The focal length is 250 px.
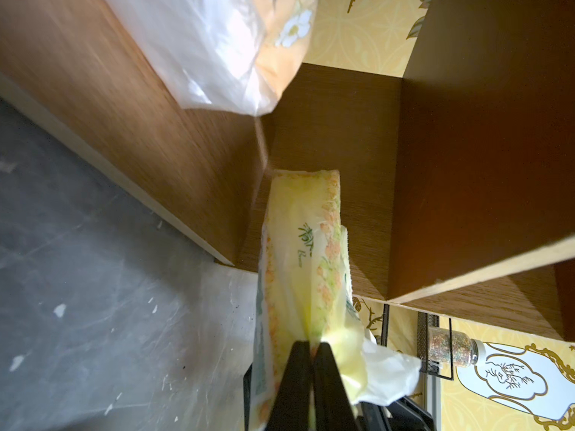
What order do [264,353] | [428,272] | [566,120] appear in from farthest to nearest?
[428,272], [264,353], [566,120]

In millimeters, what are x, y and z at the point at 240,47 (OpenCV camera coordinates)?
(-14, -48, 78)

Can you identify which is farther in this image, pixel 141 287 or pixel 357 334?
pixel 141 287

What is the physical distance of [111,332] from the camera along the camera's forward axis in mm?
137

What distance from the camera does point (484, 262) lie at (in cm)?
9.3

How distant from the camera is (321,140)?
284 mm

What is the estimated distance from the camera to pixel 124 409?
159 millimetres

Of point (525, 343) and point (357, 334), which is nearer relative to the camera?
point (357, 334)

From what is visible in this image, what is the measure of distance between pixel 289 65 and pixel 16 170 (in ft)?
0.33

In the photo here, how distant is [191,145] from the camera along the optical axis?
13.8 cm

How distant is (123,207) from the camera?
0.13m

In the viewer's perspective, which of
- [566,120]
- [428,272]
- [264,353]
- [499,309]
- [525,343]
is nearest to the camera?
[566,120]

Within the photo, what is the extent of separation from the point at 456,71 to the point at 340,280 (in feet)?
0.46

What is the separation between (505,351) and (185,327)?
0.76 metres

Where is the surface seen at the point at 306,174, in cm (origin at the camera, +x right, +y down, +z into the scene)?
(1.1, -2.1, 14.1)

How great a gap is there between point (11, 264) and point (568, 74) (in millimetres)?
180

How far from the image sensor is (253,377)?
101 mm

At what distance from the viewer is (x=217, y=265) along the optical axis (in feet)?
0.83

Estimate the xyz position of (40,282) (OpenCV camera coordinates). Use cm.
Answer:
(-8.9, 2.3, 9.9)

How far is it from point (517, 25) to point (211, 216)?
0.18m

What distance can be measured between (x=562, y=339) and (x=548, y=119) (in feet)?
0.77

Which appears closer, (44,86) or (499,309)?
(44,86)

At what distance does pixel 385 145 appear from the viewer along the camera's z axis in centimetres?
27.4
